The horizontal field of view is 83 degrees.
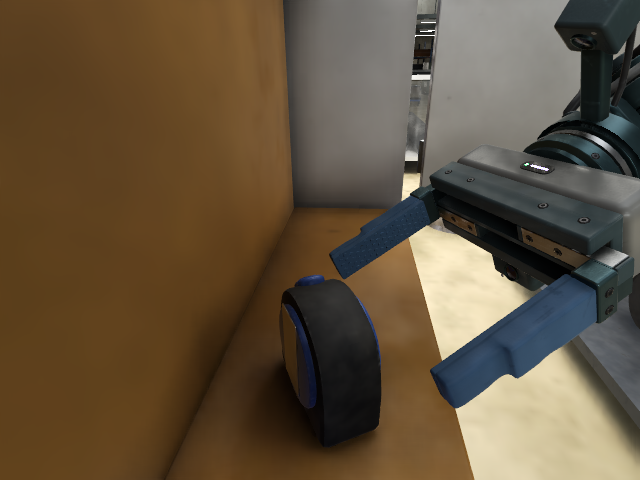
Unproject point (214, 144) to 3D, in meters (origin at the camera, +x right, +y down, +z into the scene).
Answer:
(-0.063, -0.057, 0.219)

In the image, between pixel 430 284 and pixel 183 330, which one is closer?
pixel 183 330

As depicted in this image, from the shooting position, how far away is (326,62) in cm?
41.6

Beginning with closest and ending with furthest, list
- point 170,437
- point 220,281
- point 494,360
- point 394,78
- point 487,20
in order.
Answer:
point 494,360 → point 170,437 → point 220,281 → point 487,20 → point 394,78

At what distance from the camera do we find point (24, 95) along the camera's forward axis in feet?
0.309

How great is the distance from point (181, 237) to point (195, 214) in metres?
0.020

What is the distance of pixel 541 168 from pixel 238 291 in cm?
21.1

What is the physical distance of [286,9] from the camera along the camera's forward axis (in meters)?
0.398

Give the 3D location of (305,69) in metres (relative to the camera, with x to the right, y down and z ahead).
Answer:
(-0.017, -0.198, 0.422)

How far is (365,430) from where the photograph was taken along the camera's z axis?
182mm

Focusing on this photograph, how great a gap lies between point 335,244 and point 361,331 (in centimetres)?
22.1

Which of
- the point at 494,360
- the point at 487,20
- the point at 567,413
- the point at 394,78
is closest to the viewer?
the point at 494,360

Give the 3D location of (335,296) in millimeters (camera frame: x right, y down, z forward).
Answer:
(8, 29, 183)

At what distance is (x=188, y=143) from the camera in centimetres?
18.5

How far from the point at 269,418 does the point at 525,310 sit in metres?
0.139

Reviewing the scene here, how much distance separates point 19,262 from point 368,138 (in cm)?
40.1

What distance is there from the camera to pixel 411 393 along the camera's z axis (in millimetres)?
210

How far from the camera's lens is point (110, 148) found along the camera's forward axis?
127mm

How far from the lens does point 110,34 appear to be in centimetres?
12.6

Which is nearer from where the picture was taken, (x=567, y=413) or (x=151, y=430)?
(x=151, y=430)

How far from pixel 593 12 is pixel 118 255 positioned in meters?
0.222

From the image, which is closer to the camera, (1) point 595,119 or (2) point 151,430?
(2) point 151,430

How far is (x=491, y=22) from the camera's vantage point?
1.199 ft
